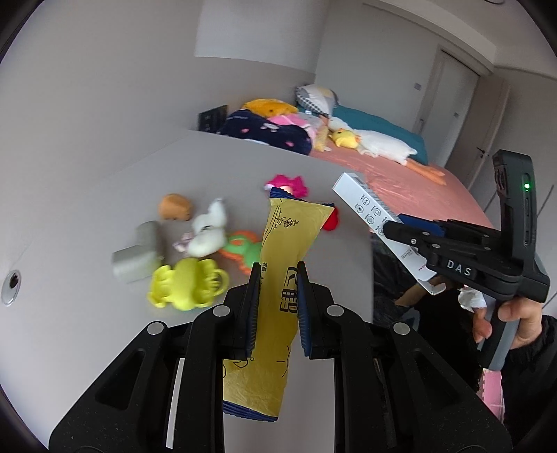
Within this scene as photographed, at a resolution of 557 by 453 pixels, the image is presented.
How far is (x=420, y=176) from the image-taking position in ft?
4.54

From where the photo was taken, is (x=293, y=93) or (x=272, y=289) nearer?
(x=272, y=289)

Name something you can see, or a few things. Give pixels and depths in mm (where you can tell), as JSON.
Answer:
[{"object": "grey block", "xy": [138, 252], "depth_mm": 186}, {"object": "yellow snack wrapper", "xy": [289, 236], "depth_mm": 125}, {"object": "grey table", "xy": [87, 215]}]

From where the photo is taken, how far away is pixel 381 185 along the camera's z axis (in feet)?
3.70

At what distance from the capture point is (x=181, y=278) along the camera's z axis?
17.9 cm

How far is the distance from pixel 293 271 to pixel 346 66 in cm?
307.1

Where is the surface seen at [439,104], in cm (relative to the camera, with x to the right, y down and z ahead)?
(299.6, -223.5, 275.0)

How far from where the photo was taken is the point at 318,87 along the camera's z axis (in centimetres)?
176.2

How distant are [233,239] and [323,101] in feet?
6.16

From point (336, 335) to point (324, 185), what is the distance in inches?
14.59

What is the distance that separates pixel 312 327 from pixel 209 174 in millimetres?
358

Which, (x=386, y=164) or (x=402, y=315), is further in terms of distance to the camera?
(x=386, y=164)

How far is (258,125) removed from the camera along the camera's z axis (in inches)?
24.62

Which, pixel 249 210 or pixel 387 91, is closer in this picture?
pixel 249 210

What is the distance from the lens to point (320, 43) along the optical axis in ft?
6.44

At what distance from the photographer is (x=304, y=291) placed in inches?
3.65

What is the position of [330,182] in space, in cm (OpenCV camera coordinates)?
(10.3, -8.1, 42.8)

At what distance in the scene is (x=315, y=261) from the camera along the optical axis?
26.6 centimetres
